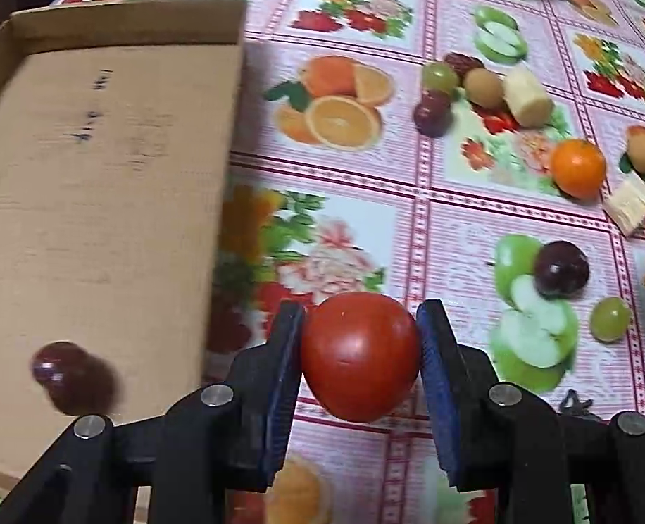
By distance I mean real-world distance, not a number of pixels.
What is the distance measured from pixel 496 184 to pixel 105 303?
0.21 meters

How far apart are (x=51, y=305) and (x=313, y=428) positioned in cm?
13.2

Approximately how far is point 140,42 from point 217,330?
22.7 cm

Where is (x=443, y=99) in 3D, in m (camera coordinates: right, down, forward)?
(0.073, -0.097, 0.243)

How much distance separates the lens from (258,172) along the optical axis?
22.9 cm

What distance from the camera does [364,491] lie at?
0.15 m

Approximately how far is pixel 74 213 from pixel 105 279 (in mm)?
47

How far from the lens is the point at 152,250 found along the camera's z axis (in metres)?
0.20

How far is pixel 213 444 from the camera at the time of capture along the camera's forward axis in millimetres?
75

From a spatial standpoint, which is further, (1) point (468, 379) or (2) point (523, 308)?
(2) point (523, 308)

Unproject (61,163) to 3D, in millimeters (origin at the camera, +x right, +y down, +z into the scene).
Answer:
(-154, -52, 216)

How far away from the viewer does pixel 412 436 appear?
0.17 meters

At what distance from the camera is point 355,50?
0.29 metres

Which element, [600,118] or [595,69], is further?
[595,69]

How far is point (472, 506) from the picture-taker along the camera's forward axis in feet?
0.49

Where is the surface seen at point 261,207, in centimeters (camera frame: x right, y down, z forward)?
(-3.1, -2.7, 21.9)

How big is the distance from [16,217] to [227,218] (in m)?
0.12

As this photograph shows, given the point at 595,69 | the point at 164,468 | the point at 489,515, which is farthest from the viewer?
the point at 595,69

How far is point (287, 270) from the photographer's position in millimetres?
203

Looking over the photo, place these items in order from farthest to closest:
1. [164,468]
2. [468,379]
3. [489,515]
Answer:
[489,515] → [468,379] → [164,468]

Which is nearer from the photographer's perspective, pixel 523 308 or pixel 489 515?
pixel 489 515

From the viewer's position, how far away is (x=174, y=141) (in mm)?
230

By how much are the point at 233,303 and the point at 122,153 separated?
11.1 centimetres
